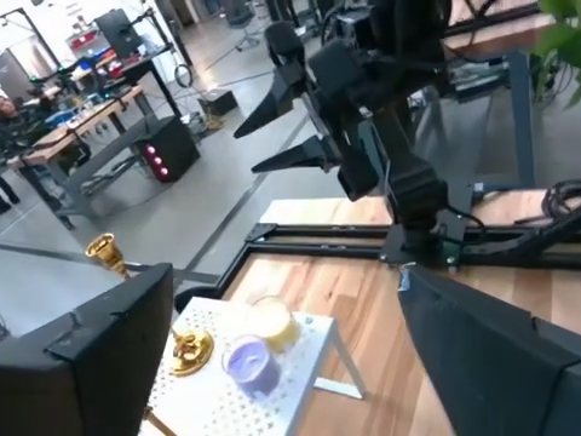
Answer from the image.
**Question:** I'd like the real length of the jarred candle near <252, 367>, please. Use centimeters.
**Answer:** about 6 cm

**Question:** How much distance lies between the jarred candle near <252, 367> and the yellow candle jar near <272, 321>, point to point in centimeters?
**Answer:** about 6 cm

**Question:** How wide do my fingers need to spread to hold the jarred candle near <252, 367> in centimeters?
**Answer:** about 4 cm

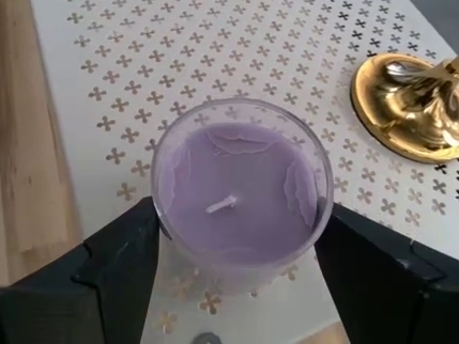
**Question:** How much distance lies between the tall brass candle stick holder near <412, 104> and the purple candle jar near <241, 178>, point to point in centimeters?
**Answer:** about 11 cm

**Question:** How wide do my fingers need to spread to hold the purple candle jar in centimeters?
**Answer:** about 5 cm

